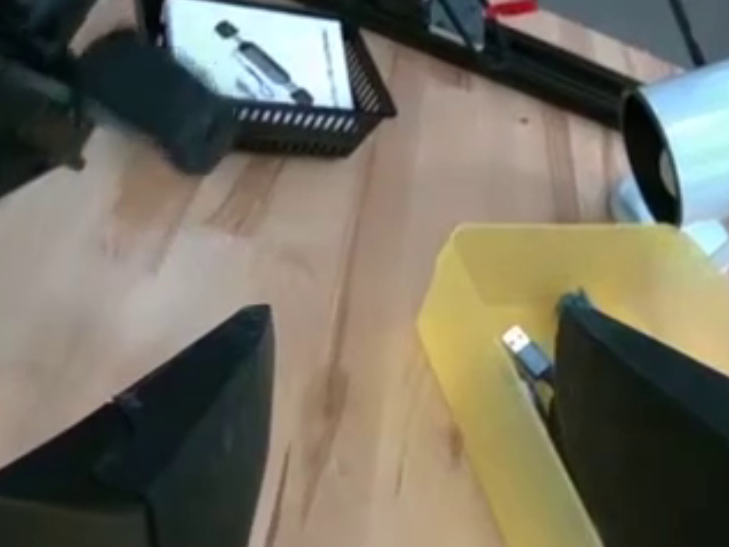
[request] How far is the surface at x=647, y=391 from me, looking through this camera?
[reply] 0.079 m
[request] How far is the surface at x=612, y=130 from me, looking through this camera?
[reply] 0.671 m
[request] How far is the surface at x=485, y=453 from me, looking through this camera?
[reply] 0.377 m
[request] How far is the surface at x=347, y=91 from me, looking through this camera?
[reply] 0.477 m
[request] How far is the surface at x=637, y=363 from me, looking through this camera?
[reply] 0.085 m
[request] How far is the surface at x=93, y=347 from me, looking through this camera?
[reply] 0.355 m
